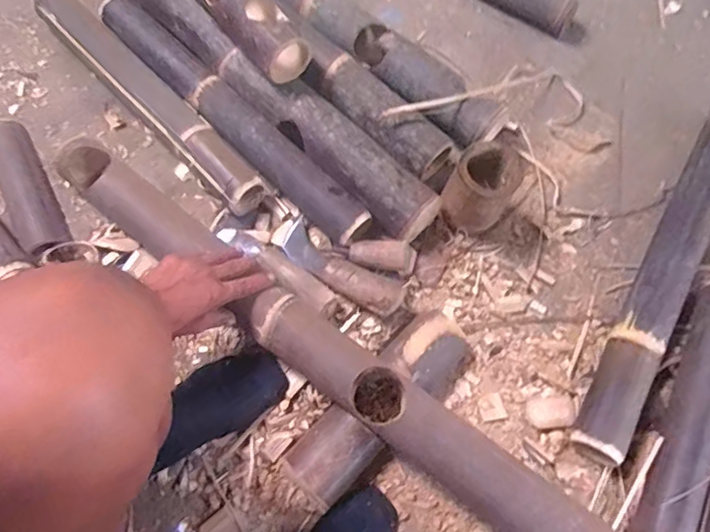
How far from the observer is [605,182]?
82.4cm

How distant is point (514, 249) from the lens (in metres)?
0.777

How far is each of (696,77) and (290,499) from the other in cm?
94.9

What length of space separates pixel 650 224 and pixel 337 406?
543 millimetres

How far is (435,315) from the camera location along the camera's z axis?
0.690m

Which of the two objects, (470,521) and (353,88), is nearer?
(470,521)

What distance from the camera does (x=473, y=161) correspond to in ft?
2.368

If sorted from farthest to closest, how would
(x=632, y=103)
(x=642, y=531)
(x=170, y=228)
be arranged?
(x=632, y=103)
(x=170, y=228)
(x=642, y=531)

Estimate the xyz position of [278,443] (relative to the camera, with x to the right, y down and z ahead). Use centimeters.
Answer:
(-9.8, 22.6, 65.4)

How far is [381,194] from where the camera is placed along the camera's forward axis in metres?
0.722

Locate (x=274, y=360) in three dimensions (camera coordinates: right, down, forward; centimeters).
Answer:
(-10.5, 12.2, 66.5)

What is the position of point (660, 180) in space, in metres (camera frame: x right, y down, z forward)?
(0.470, -0.132, 0.817)

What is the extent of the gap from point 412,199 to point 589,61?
47.5 centimetres

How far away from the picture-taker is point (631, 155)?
0.839 m

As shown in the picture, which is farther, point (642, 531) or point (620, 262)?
point (620, 262)

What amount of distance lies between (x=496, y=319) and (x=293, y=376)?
293mm

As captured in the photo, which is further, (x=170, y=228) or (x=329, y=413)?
(x=170, y=228)

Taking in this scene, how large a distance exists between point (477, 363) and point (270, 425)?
0.956 feet

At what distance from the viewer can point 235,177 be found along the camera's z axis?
2.398 feet

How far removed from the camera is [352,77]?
0.788 metres

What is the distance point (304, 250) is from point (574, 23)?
2.051 ft

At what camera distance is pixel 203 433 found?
0.618 meters

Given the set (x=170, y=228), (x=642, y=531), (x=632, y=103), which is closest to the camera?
(x=642, y=531)
